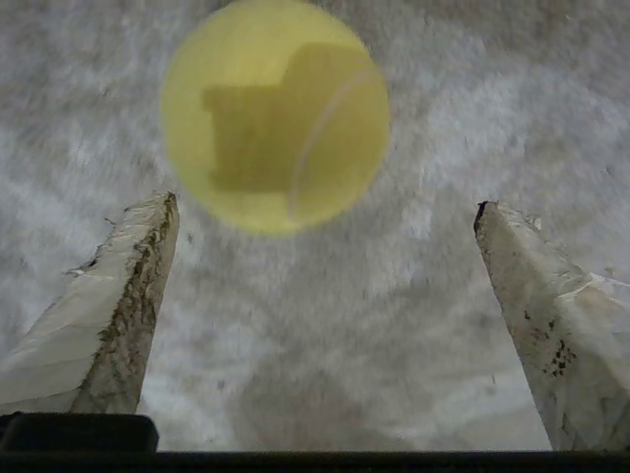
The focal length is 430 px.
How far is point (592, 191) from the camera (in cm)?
18.0
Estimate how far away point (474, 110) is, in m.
0.158
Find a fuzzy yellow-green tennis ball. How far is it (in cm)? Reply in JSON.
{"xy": [275, 115], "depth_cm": 10.2}
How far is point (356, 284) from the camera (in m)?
0.212
